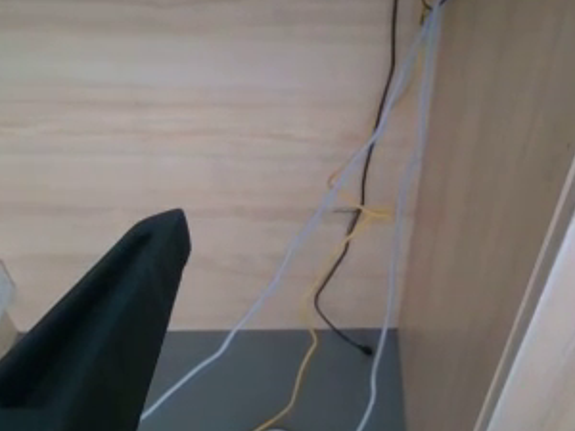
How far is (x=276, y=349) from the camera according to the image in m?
1.250

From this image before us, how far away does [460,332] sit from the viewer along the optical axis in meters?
0.669

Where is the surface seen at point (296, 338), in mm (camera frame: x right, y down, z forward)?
(21, 242, 1263)

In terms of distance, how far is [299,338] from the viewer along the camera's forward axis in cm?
126.1

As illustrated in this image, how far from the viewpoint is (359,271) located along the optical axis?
115.8 centimetres

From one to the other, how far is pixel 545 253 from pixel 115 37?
2.218ft

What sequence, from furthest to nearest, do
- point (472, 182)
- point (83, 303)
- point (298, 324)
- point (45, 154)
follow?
point (298, 324)
point (45, 154)
point (472, 182)
point (83, 303)

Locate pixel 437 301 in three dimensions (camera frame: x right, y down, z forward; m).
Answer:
(0.196, 0.114, 0.819)

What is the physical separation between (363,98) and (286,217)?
0.851 feet

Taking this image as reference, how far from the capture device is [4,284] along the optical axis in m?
1.201

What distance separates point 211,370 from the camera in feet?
4.050

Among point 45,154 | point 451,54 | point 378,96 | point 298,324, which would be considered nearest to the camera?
point 451,54

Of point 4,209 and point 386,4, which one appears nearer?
point 386,4

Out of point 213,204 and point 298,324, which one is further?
point 298,324

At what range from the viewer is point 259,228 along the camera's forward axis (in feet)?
3.639

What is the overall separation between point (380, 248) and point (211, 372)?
40.1 cm

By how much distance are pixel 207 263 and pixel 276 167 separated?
0.256 m

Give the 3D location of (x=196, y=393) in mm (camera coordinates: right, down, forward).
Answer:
(-161, 329, 1208)

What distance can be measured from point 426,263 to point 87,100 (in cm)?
52.7

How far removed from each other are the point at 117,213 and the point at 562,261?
84.4cm

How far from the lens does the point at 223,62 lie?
35.81 inches

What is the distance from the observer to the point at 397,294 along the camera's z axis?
1.192m

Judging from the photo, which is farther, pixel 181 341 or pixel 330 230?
pixel 181 341
